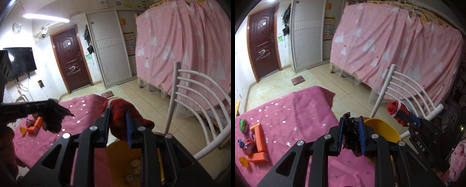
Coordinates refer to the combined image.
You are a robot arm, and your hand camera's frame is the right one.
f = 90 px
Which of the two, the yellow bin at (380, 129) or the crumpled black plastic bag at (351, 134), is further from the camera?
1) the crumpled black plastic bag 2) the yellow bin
2
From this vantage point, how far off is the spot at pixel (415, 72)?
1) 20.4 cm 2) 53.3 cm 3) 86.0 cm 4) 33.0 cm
3
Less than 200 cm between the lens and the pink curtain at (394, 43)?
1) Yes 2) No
1
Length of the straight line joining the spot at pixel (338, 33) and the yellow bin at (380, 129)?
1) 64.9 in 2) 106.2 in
1
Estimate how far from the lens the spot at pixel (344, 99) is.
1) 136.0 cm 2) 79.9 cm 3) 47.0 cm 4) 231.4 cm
1
